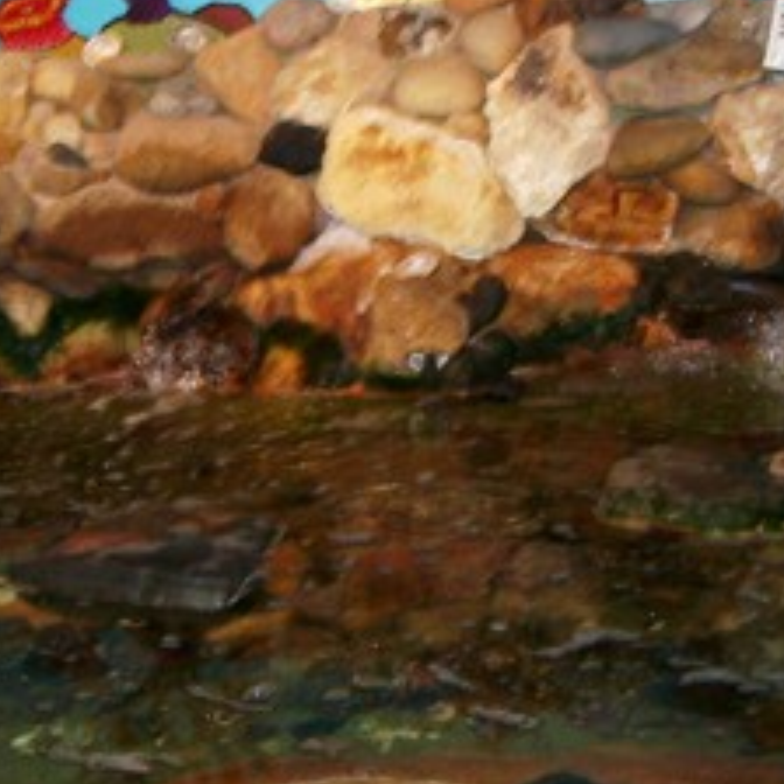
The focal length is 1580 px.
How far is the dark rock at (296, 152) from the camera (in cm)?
682.8
